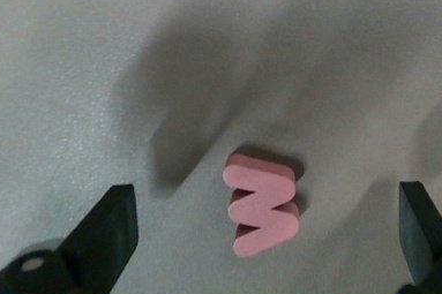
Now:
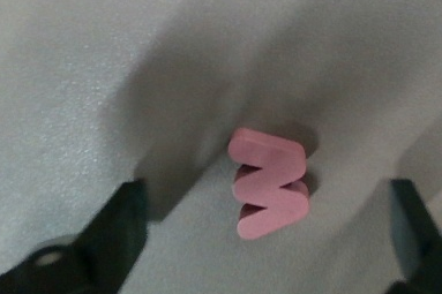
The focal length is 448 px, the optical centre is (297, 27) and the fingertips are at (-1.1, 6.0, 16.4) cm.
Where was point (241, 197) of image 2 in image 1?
[236, 218]
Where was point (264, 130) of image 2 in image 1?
[256, 154]
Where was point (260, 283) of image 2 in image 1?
out of view
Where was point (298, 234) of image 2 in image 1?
[290, 250]
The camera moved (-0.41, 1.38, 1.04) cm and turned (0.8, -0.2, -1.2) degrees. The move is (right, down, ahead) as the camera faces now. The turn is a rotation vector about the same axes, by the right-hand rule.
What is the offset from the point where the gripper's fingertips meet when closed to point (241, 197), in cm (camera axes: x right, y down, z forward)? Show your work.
Match in image 1: (236, 218)
Lens distortion: small
Without the rotation = (236, 218) rotated by (-0.8, 0.2, 1.2) degrees = (233, 224)
Parallax in y = 224 - 197 = 27 px
Pixels from centre = 224 - 27 = 197 px
Depth = (focal length * move down - pixels from centre * move ahead) / parallax = (448 * 1.38 - 197 * 1.04) / 27 = (618.24 - 204.88) / 27 = 413.36 / 27 = 15.3 cm
Right of the camera = (x - centre x) * depth / focal length = (241 - 297) * 15.3 / 448 = -1.9 cm
Down from the camera = (y - centre y) * depth / focal length = (197 - 27) * 15.3 / 448 = 5.8 cm
From the fingertips = (right, down, depth) - fingertips = (-1.9, 5.8, 15.3) - (-1.1, 6.0, 16.4) = (-0.8, -0.2, -1.1) cm
Would closing now pinch that exact spot? yes
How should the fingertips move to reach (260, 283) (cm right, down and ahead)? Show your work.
Match in image 1: out of view, so can't triangulate
Estimated depth ≈ 15.9 cm
Right of the camera = (x - centre x) * depth / focal length = (260 - 297) * 15.9 / 448 = -1.3 cm
Down from the camera = (y - centre y) * depth / focal length = (283 - 27) * 15.9 / 448 = 9.1 cm
From the fingertips = (right, down, depth) - fingertips = (-1.3, 9.1, 15.9) - (-1.1, 6.0, 16.4) = (-0.2, 3.1, -0.5) cm
Would closing now pinch that exact spot? no
